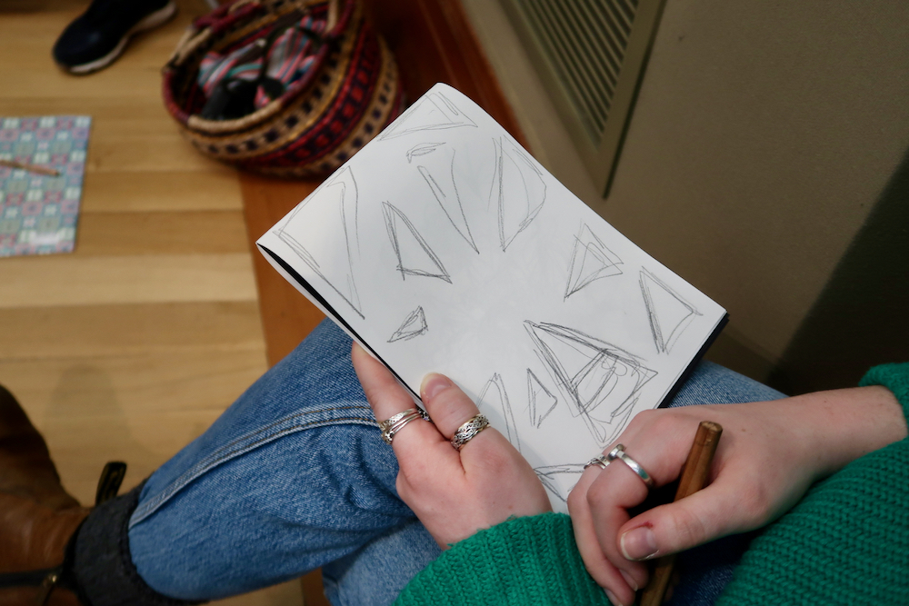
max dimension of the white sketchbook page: 20.0 centimeters
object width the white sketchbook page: 12.7 centimeters
